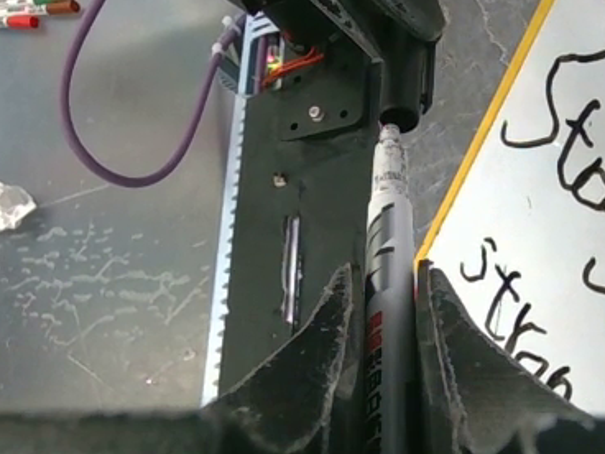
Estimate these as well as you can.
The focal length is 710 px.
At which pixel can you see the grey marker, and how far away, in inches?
(385, 349), 5 inches

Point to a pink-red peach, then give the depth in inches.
I don't see the pink-red peach anywhere in the frame.

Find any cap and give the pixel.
(406, 102)

